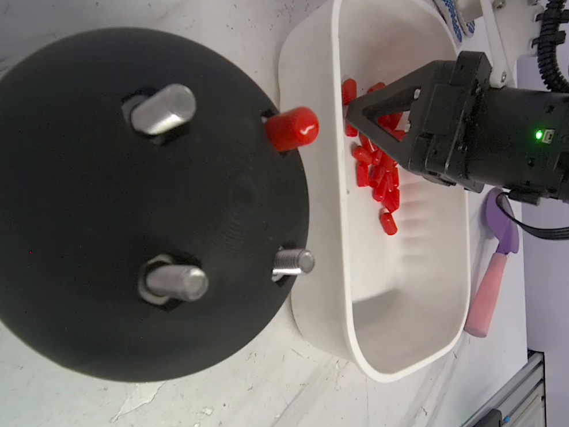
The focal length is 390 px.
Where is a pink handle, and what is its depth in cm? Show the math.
Location: (480, 314)
Opposite edges: (474, 335), (499, 252)
Span in the image = √((499 − 474)² + (335 − 252)²) = 87 px
Actual span ≈ 10.5 cm
Depth = focal length × actual span / span in the image = 390 × 10.5 / 87 = 47.1 cm
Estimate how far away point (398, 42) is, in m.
0.318
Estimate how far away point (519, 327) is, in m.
0.607
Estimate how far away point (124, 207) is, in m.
0.098
